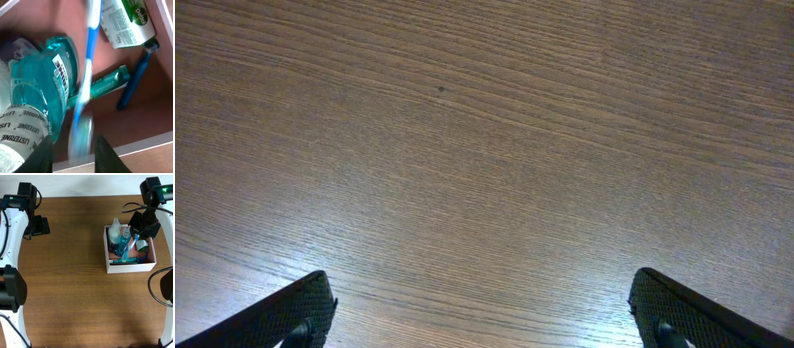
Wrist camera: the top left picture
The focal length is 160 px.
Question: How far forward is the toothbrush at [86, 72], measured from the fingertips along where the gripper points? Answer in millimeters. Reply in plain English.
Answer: Along where the gripper points, the separation between its tips and the toothbrush at [86, 72] is 148mm.

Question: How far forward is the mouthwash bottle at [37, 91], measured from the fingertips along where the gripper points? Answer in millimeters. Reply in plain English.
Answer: Along where the gripper points, the separation between its tips and the mouthwash bottle at [37, 91] is 23mm.

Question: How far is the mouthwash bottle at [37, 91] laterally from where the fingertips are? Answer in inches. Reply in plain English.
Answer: To line the gripper up with the mouthwash bottle at [37, 91], it needs to move 0.9in left.

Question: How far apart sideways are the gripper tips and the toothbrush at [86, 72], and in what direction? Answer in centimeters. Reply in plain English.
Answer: The left/right displacement of the toothbrush at [86, 72] relative to the tool tip is 2.4cm right.

